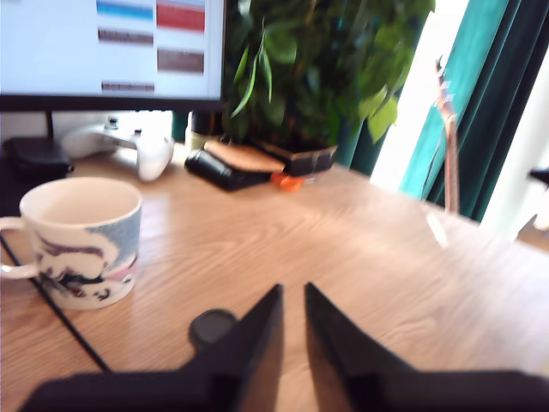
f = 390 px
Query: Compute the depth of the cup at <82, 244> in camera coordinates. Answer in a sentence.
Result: The camera sees the cup at <82, 244> at a depth of 27.7 centimeters.
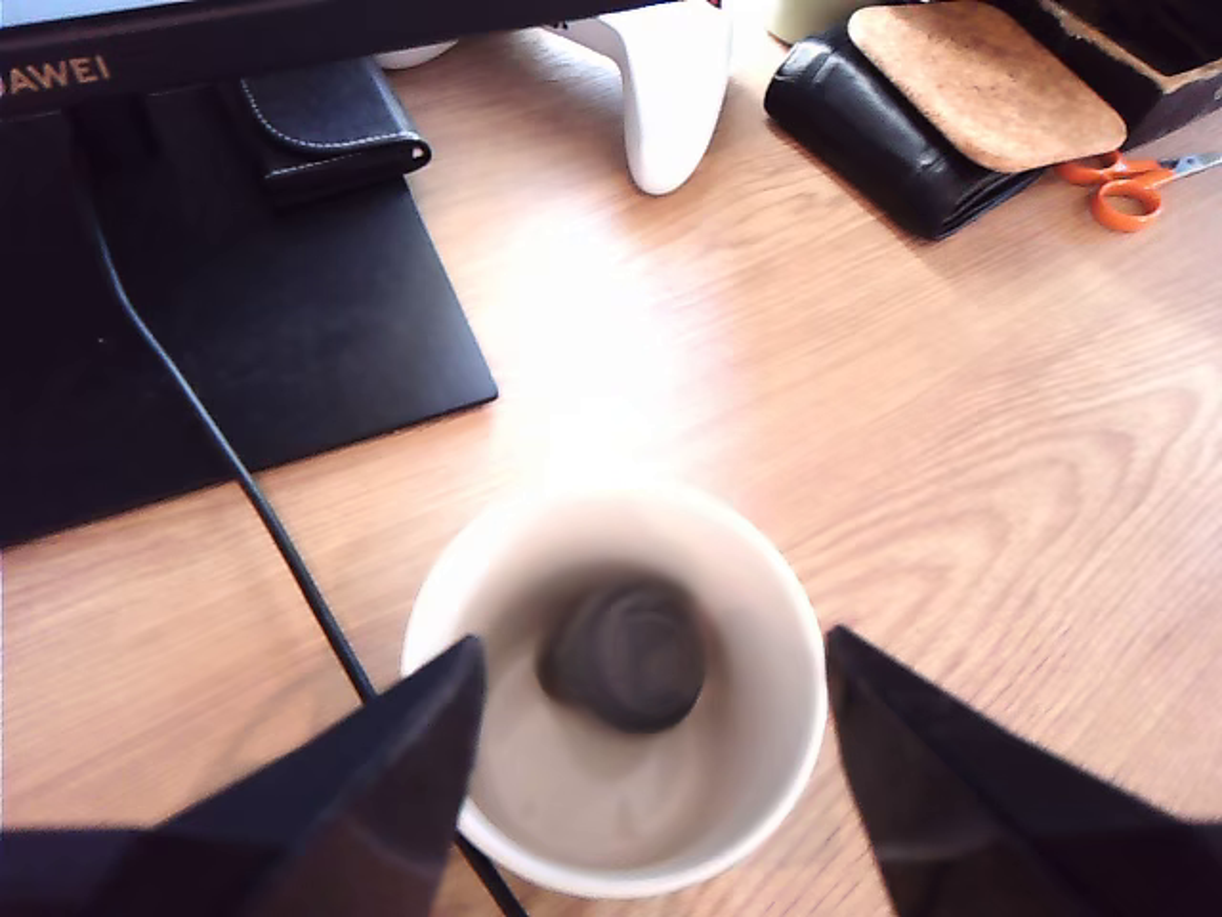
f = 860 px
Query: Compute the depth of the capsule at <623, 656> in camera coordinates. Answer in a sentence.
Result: The camera sees the capsule at <623, 656> at a depth of 21.3 centimeters.
